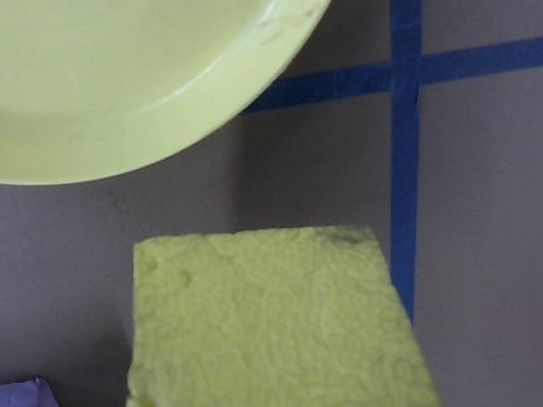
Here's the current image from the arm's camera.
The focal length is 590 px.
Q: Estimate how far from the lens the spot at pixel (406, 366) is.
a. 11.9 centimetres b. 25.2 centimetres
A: a
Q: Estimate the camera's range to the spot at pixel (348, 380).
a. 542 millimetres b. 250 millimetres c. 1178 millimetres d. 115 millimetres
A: d
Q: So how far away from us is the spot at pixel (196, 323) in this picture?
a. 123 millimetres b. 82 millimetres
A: a
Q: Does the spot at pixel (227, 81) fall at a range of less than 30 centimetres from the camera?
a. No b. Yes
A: b
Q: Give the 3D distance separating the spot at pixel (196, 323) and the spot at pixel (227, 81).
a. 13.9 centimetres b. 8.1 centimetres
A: b
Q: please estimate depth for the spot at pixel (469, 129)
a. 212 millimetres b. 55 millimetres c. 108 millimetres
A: a
